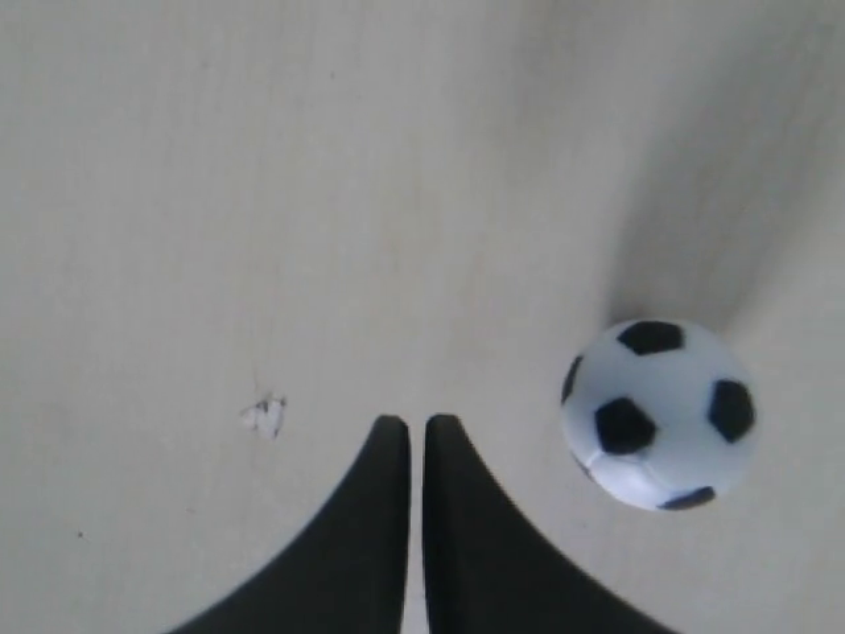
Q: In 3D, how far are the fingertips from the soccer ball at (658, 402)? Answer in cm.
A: 4.4 centimetres.
